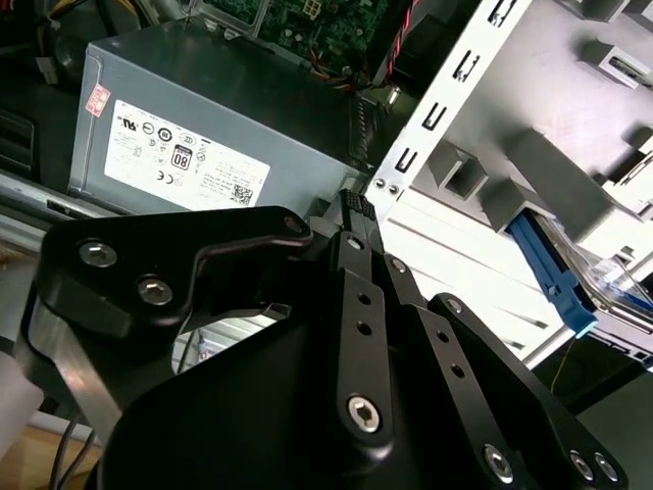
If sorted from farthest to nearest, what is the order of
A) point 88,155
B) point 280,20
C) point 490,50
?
point 280,20 > point 88,155 > point 490,50

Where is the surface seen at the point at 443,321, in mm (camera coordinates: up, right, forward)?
(-20, 30, 103)

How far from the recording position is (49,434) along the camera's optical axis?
0.790 metres

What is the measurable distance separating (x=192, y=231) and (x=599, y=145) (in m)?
0.367

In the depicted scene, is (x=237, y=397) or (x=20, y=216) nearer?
(x=237, y=397)

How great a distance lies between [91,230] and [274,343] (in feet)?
0.138

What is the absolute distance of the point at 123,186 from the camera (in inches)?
8.30

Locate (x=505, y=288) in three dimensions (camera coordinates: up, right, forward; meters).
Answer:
(-0.049, 0.196, 0.438)

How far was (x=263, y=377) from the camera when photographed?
72 mm

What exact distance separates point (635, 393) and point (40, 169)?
2.084 meters

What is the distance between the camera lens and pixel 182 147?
19.7 centimetres

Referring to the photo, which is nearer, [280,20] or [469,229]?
[280,20]

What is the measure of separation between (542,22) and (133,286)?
0.336 metres

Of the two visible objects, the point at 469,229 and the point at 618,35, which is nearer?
the point at 618,35

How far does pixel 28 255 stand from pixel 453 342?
0.504 m

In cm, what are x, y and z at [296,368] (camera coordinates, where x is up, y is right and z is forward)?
(-2.4, -0.6, 7.8)

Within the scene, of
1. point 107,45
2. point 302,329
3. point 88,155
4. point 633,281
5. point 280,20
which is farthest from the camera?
point 633,281

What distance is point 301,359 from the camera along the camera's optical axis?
0.263ft

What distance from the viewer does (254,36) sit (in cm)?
27.4

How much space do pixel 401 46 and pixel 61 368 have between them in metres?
0.158

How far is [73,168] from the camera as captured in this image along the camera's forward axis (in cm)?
20.7

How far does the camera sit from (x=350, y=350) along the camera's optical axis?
0.076 m

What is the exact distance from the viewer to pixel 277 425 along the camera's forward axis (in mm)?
65
